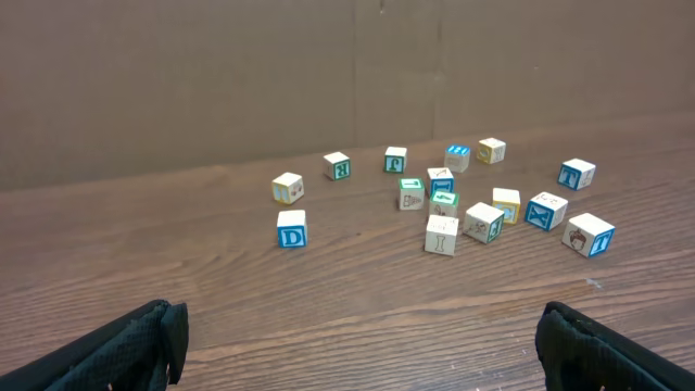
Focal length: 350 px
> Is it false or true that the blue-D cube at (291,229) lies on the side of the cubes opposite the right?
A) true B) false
A)
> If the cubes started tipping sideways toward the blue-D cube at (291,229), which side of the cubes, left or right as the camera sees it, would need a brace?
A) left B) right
A)
